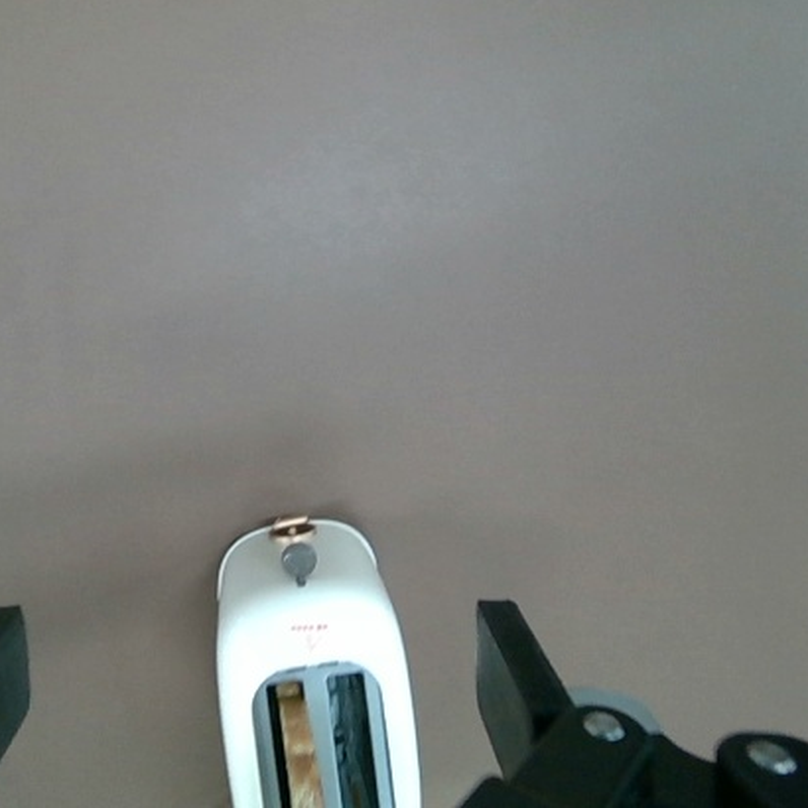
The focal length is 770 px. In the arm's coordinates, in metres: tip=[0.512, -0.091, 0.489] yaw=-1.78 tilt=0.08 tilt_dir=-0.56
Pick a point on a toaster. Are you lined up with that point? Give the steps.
Toaster: pixel (316, 667)
Going straight down, the gripper lands at: (269, 384)
Offset right in the image ≈ 0.030 m
Offset up in the image ≈ -0.178 m
Image right, in the arm's axes = (cos(yaw), sin(yaw)) = (cos(-1.78), sin(-1.78)) = (-0.208, -0.978)
Image up, in the arm's axes = (-sin(yaw), cos(yaw)) = (0.978, -0.208)
Move = offset right * image right + offset up * image up = 0.030 * (-0.208, -0.978) + (-0.178) * (0.978, -0.208) = (-0.180, 0.008) m
Goal = tip + move = (0.512, -0.091) + (-0.180, 0.008) = (0.332, -0.083) m
Length of the move = sqrt((-0.180)^2 + 0.008^2) = 0.180 m
Lined up (within 0.02 m)? 0.180 >= 0.02, so no
